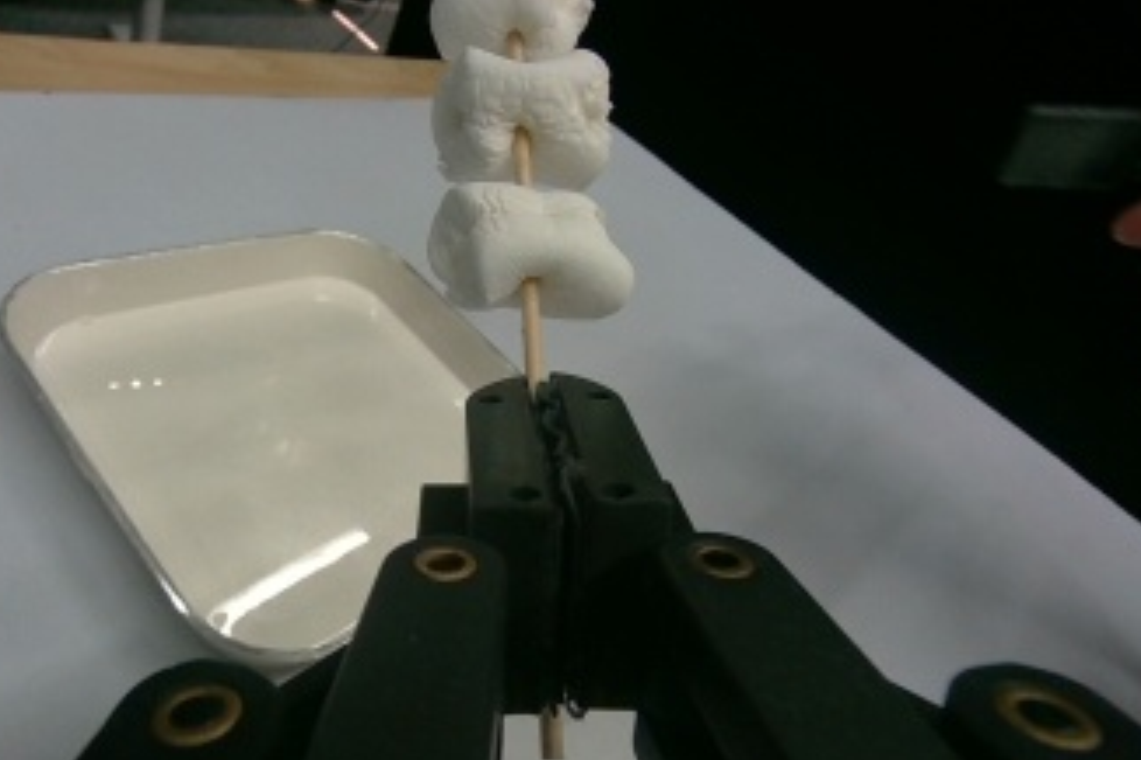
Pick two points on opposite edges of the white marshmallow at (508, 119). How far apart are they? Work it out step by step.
Actual size: about 2.9 cm
Edge pixels: (432, 119), (607, 119)
Size in the image = 607 - 432 = 175 px
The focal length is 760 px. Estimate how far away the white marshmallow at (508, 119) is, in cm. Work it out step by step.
Depth = focal length * actual size / size in the image = 760 * 2.9 / 175 = 12.6 cm
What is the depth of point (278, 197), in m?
0.345
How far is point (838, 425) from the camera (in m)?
0.389
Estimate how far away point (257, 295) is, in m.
0.287
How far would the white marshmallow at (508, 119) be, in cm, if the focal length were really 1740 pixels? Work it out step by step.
Depth = focal length * actual size / size in the image = 1740 * 2.9 / 175 = 28.8 cm
